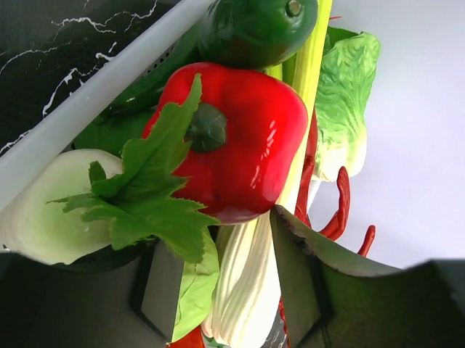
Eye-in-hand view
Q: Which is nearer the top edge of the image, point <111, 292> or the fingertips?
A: the fingertips
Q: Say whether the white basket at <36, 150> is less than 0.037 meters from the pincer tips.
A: no
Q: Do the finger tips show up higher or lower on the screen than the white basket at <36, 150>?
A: lower
